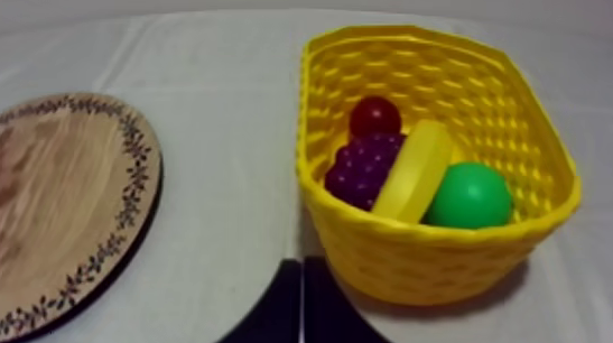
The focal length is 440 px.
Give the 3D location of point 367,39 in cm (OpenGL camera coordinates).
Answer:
(5.2, 11.4, -36.3)

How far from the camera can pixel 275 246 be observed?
326 mm

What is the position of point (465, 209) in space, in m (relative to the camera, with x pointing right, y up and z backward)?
(0.112, -0.026, -0.292)

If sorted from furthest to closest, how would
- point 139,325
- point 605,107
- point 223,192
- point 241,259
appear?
1. point 605,107
2. point 223,192
3. point 241,259
4. point 139,325

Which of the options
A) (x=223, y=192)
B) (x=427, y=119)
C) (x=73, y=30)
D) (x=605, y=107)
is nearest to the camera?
(x=223, y=192)

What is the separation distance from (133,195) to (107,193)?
30mm

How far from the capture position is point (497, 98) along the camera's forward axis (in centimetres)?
34.9

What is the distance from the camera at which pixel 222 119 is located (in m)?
0.43

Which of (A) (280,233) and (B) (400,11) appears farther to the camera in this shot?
(B) (400,11)

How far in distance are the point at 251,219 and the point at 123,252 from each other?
0.344ft

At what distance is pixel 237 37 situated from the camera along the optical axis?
0.55m

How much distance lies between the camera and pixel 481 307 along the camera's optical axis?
0.942 feet

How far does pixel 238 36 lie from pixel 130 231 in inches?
13.19

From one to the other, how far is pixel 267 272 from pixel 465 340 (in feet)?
0.49

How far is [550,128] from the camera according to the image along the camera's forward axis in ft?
0.87

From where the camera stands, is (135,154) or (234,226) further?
(135,154)

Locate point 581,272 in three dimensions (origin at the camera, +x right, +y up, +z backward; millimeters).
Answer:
(228, -85, -303)

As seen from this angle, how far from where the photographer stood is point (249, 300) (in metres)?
0.29

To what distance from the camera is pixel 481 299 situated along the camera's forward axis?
292 mm

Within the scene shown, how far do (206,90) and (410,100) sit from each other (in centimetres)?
22.1

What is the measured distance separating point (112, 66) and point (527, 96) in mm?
476

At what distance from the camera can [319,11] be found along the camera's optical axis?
61.5cm

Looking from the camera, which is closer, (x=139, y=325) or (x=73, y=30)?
(x=139, y=325)
